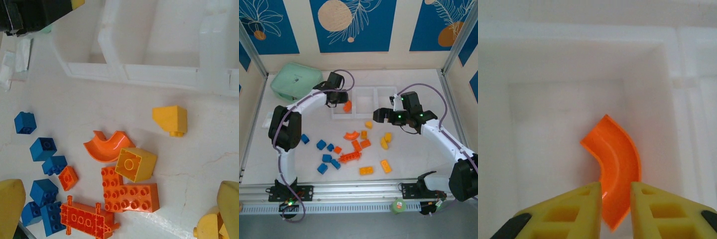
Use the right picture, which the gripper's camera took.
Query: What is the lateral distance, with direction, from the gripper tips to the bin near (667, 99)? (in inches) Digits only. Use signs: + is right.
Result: 1.2
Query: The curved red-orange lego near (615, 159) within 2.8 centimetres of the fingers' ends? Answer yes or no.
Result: No.
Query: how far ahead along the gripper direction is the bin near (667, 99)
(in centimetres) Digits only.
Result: 4.3
